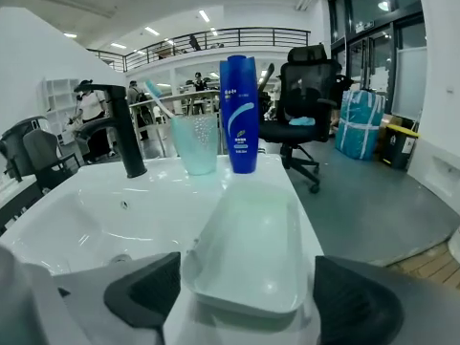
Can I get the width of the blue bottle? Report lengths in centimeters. 5.2
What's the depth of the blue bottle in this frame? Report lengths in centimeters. 16.8
